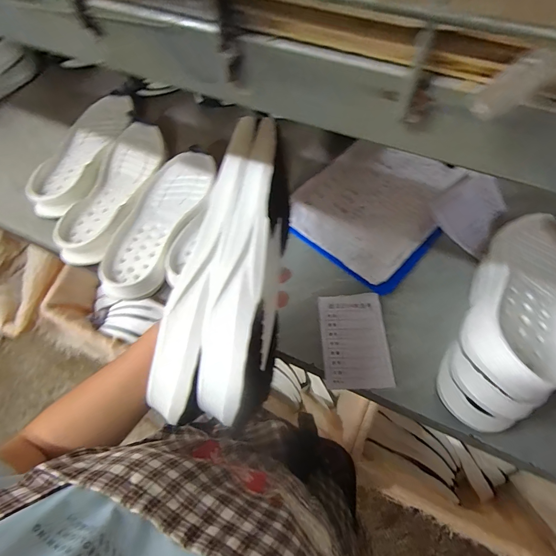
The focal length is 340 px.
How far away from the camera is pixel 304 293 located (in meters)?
0.490

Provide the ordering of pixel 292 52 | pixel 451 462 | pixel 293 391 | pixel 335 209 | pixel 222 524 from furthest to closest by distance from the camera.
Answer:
pixel 293 391 → pixel 451 462 → pixel 335 209 → pixel 222 524 → pixel 292 52

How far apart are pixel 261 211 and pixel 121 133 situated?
1.708ft

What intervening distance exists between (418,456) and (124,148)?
1054mm

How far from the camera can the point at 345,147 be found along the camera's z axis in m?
0.619

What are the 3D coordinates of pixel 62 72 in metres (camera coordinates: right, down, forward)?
(-0.479, -0.457, 0.759)

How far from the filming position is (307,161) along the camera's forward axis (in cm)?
62.5

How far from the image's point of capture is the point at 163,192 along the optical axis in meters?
0.572

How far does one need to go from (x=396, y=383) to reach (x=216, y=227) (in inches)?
11.77

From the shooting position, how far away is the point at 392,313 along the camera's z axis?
47.1cm

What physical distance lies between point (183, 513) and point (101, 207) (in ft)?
1.612

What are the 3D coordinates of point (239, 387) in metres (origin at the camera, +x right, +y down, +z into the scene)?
(-0.028, 0.079, 0.247)

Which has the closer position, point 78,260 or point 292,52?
point 292,52

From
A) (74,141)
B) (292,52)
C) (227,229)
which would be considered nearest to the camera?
(292,52)

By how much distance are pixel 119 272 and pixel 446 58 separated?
47.7 cm

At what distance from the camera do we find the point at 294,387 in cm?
112.6

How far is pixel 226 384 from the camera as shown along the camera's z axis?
0.823 feet

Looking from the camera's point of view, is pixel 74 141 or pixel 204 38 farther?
pixel 74 141

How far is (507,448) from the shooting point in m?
0.393

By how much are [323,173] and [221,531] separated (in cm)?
52.0

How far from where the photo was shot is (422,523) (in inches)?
44.60

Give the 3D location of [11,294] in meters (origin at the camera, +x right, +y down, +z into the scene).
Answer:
(-0.899, 0.054, 1.150)

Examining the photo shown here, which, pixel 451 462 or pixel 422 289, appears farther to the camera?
pixel 451 462
